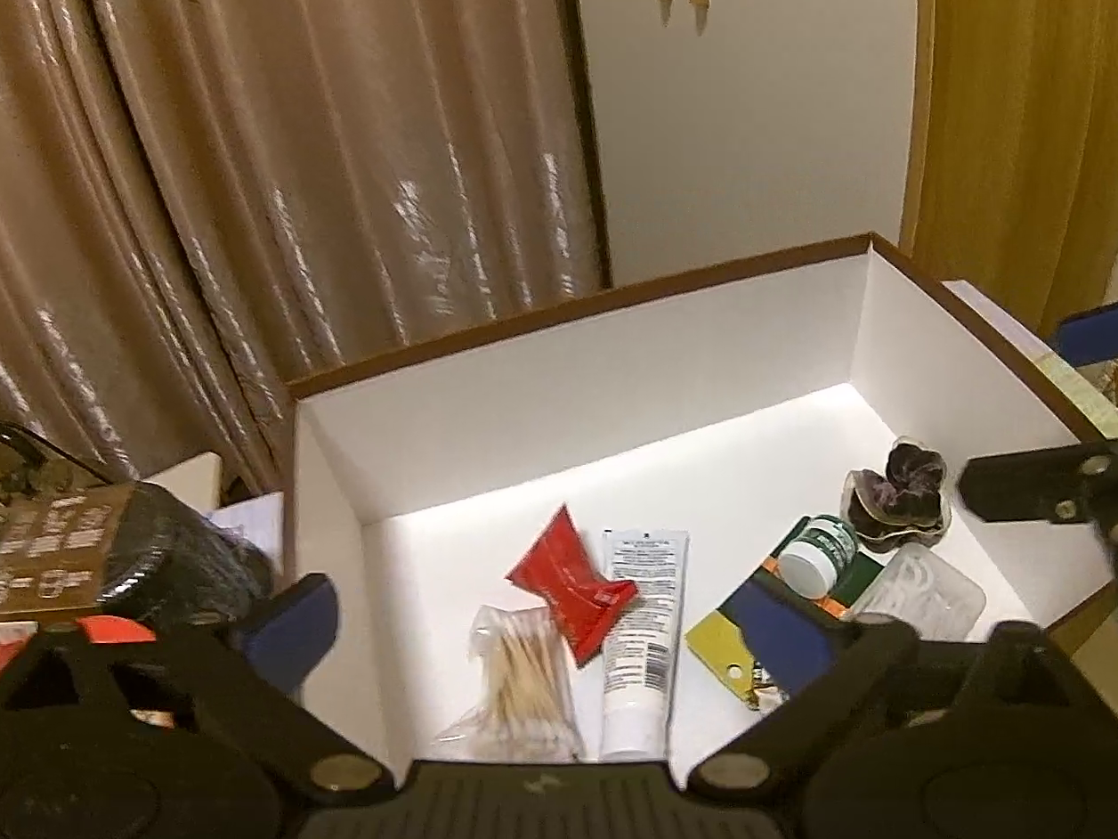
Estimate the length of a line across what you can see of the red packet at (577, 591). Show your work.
Real size ~ 5.8 cm
Endpoints: (533, 543), (611, 629)
Size in pixels = sqrt((611 - 533)**2 + (629 - 543)**2) = 116 px
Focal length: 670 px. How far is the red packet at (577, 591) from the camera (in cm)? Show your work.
Distance from the camera = focal length * real size / size in pixels = 670 * 5.8 / 116 = 33.5 cm
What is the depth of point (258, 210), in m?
1.12
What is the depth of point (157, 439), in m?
1.29
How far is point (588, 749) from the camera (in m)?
0.28
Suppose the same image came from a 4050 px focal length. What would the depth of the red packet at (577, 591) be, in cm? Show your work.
Distance from the camera = focal length * real size / size in pixels = 4050 * 5.8 / 116 = 202.5 cm
